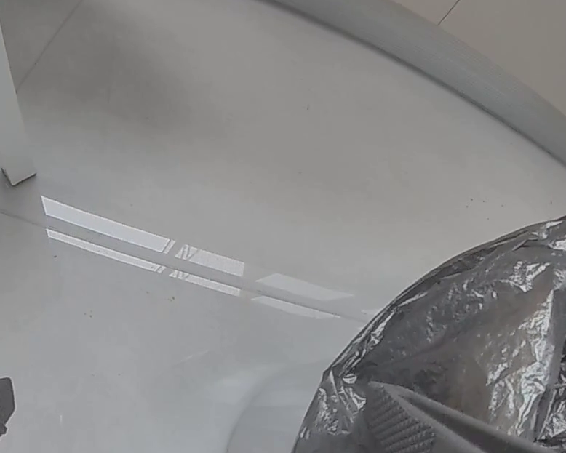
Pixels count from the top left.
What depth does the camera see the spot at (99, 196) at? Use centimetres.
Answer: 30.8 cm
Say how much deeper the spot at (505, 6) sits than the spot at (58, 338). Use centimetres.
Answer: 21.4 cm
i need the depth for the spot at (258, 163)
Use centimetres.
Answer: 40.2 cm
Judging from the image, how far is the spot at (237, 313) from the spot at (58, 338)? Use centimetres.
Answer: 15.1 cm
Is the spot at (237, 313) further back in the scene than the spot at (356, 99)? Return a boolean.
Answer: false
